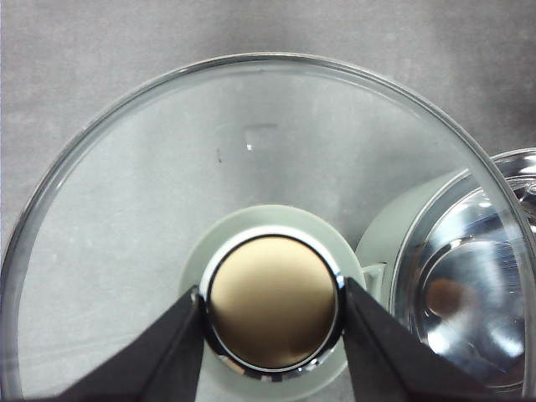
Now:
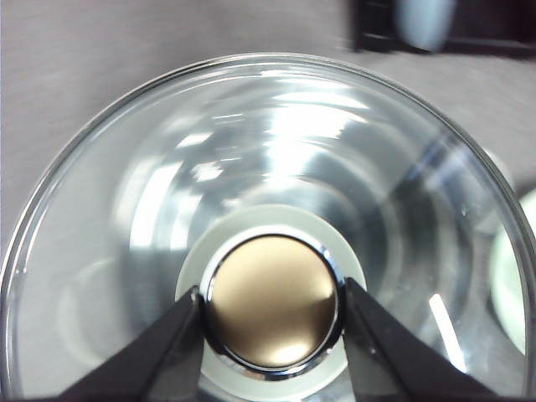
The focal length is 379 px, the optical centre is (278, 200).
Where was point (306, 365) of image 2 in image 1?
moved
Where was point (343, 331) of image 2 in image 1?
on the gripper
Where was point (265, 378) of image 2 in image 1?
moved
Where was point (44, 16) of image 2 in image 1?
[312, 23]
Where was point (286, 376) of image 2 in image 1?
moved
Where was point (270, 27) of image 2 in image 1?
[511, 96]
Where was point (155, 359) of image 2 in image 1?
on the gripper
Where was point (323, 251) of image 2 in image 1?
moved
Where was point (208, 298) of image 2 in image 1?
moved
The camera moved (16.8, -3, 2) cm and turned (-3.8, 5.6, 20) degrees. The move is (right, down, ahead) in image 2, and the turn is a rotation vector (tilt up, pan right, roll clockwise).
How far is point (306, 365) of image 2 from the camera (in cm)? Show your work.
Match in image 1: it moved, so can't triangulate
Depth ≈ 11.3 cm
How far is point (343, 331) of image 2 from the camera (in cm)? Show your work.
Match in image 1: it moves with the camera, so can't triangulate
Depth ≈ 11.1 cm
